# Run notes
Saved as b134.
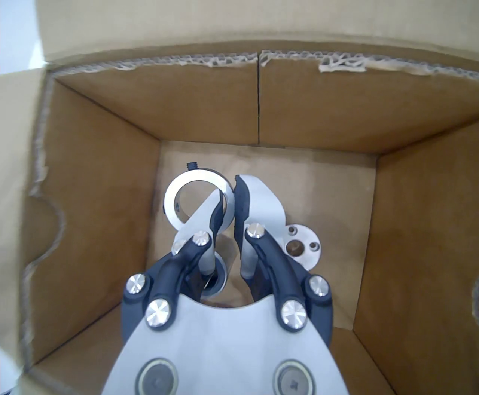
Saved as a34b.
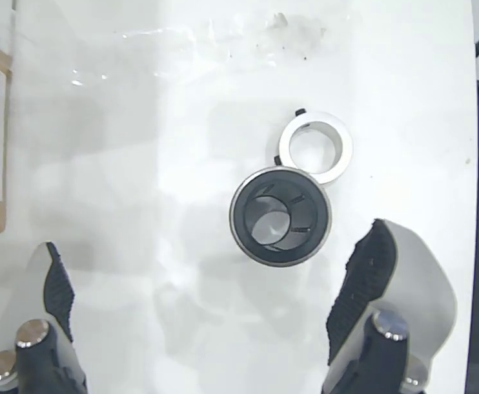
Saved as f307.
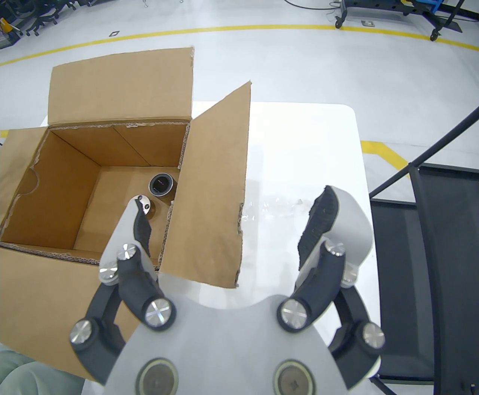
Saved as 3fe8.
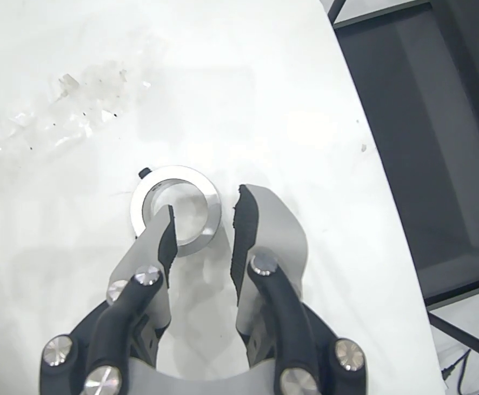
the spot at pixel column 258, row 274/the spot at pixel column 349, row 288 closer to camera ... spot at pixel column 258, row 274
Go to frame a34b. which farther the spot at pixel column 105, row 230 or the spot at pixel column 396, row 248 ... spot at pixel column 105, row 230
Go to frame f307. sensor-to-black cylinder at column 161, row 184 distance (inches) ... 14.4
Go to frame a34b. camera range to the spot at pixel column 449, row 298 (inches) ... 3.2
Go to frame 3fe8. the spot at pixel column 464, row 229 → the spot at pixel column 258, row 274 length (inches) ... 35.0
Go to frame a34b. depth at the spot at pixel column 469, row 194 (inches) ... 9.0
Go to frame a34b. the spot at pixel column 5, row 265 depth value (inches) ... 8.6
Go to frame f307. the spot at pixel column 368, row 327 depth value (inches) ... 2.4
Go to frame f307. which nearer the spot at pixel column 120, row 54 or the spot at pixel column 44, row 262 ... spot at pixel column 44, row 262
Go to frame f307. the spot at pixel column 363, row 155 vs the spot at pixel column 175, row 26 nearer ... spot at pixel column 363, row 155
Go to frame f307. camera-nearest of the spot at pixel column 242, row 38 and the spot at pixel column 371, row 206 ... spot at pixel column 371, row 206
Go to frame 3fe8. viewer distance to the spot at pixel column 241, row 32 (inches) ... 6.0
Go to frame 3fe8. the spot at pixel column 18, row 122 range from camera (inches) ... 5.7
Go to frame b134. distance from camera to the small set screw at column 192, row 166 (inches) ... 4.7
